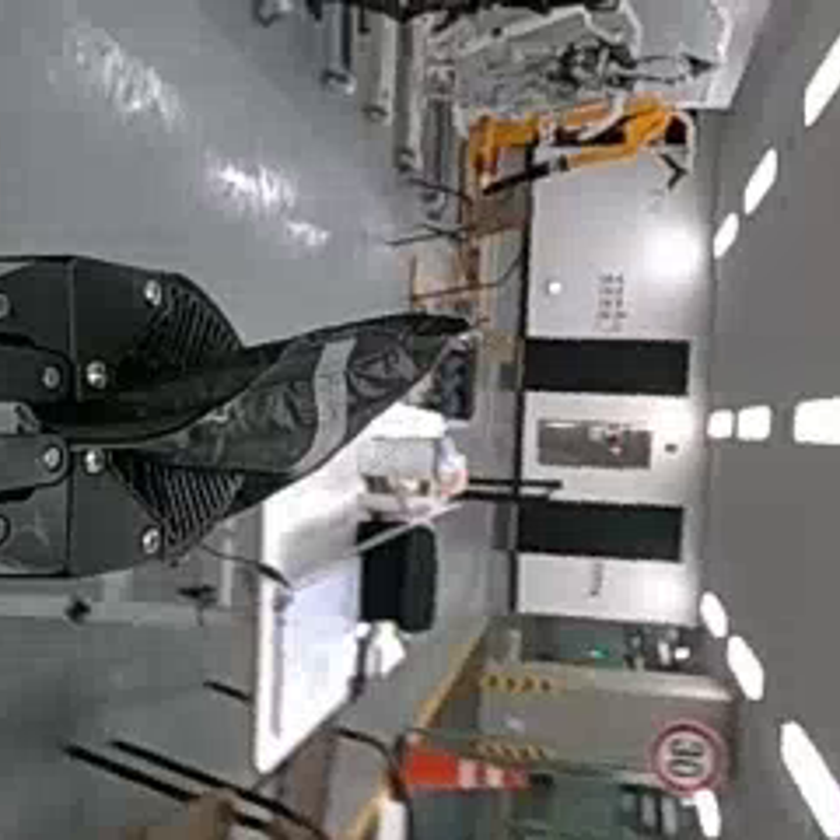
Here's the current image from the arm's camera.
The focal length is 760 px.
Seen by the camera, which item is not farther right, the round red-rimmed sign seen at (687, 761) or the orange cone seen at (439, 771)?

The orange cone.

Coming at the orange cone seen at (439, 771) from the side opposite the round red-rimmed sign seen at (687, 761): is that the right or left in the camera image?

Left.

